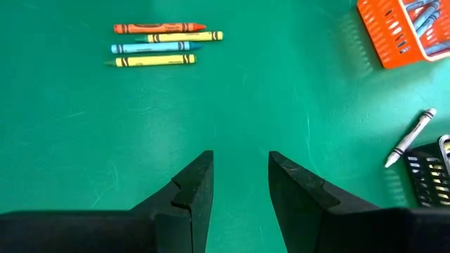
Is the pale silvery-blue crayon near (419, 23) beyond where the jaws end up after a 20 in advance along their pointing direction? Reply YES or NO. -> NO
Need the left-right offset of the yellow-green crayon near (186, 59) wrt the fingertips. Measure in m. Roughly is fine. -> Looks like 0.05 m left.
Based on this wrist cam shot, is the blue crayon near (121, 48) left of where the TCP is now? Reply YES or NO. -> YES
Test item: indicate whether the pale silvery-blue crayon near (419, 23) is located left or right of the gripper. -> Hmm, right.
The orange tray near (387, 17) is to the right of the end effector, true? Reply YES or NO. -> YES
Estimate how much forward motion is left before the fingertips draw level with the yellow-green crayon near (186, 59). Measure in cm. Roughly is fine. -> Roughly 15 cm ahead of the tips.
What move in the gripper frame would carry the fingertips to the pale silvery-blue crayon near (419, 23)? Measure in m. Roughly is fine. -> Go 0.22 m right, 0.07 m up and 0.20 m forward.
